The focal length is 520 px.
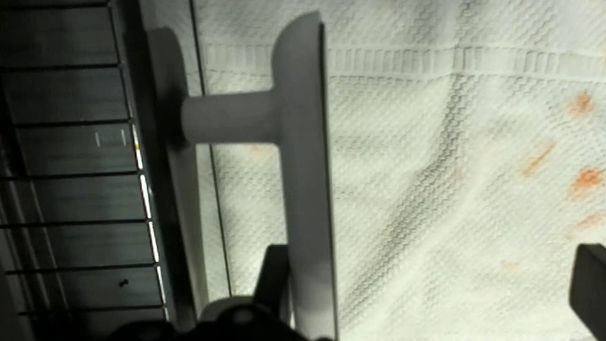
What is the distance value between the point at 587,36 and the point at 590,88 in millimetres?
31

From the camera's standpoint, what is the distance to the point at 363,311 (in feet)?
1.173

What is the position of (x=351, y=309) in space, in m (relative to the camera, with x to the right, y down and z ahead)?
(0.034, 0.097, 0.358)

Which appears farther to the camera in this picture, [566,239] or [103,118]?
[566,239]

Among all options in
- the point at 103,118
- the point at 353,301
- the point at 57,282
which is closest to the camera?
the point at 103,118

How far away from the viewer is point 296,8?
0.971 ft

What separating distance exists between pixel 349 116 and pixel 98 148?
144mm

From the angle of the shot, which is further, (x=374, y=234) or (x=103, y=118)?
(x=374, y=234)

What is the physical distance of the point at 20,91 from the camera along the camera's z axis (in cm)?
29.1

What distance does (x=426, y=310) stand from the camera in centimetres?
35.9

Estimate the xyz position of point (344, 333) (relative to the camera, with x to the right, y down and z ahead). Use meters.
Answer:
(0.030, 0.116, 0.364)

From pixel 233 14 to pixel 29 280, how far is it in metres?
0.200

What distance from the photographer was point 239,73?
1.011ft

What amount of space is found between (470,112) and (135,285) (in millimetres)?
233

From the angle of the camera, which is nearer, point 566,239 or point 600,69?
point 600,69

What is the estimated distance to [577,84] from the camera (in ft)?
1.003

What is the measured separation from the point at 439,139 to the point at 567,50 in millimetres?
89

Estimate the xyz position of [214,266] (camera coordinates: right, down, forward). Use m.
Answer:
(-0.058, 0.064, 0.348)

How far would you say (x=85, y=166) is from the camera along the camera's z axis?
1.002 ft

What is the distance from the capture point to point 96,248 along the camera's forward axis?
1.056ft

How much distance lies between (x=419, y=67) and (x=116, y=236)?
0.207 metres

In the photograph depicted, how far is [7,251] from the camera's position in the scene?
0.316 m

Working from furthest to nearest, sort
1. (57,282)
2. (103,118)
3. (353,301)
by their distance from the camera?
(353,301), (57,282), (103,118)
